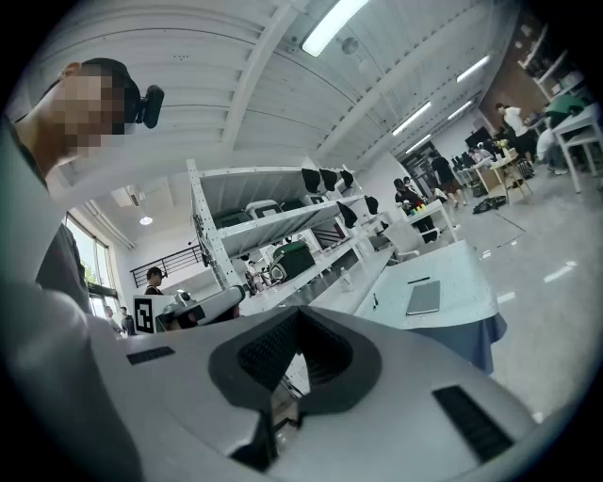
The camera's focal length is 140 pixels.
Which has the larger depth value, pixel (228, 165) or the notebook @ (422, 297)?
pixel (228, 165)

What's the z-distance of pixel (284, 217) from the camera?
91.6 cm

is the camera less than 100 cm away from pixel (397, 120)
no

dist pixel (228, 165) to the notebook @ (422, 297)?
250.4 cm

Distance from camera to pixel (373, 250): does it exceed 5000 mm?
no

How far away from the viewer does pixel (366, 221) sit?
528.5 cm

